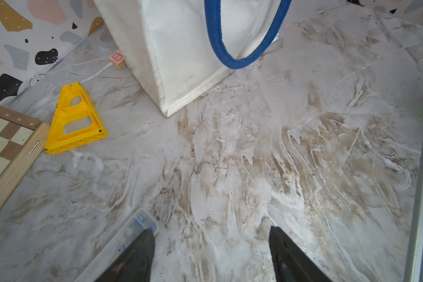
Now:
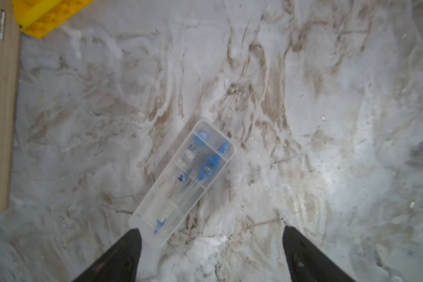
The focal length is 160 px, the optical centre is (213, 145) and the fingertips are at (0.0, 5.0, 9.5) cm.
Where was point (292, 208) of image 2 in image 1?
[194, 273]
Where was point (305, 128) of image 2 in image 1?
[201, 215]
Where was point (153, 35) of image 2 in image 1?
[124, 159]
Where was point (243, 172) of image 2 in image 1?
[164, 245]
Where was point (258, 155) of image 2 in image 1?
[174, 233]
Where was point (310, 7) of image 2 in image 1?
[202, 155]
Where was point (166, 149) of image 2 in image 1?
[115, 228]
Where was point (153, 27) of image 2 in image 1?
[125, 155]
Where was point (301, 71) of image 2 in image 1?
[199, 184]
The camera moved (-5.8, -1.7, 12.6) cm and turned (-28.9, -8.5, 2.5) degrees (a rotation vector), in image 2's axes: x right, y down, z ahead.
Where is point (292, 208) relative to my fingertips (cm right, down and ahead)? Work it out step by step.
Same point in image 1: (194, 273)
Lens distortion: small
Corrected for the turn = (194, 273) rotated by (28.9, 8.5, -2.5) degrees = (223, 172)
Shift in x = 223 − 292 = -69 px
Pixels from centre = 223 − 213 = 10 px
Depth = (focal length × move right − pixels from centre × move ahead) / shift = (160 × (-5.8) − 10 × 12.6) / (-69) = (-928 − 126) / (-69) = -1054 / (-69) = 15.3 cm
Right of the camera ≈ 7.5 cm
Down from the camera ≈ 5.6 cm
From the fingertips = (right, down, depth) − fingertips = (7.5, 5.6, 15.3) − (0.0, 5.0, 9.5) = (7.5, 0.6, 5.8) cm
Between the fingers? no
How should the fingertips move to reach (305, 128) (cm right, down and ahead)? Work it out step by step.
Same point in image 1: (201, 215)
Lens distortion: small
Corrected for the turn = (201, 215) rotated by (28.9, 8.5, -2.5) degrees = (226, 130)
Shift in x = 226 − 305 = -79 px
Pixels from centre = 226 − 213 = 13 px
Depth = (focal length × move right − pixels from centre × move ahead) / shift = (160 × (-5.8) − 13 × 12.6) / (-79) = (-928 − 163.8) / (-79) = -1091.8 / (-79) = 13.8 cm
Right of the camera = (x − centre x) × depth / focal length = (305 − 213) × 13.8 / 160 = 7.9 cm
Down from the camera = (y − centre y) × depth / focal length = (128 − 145) × 13.8 / 160 = -1.5 cm
From the fingertips = (right, down, depth) − fingertips = (7.9, -1.5, 13.8) − (0.0, 5.0, 9.5) = (7.9, -6.5, 4.3) cm
Between the fingers? no
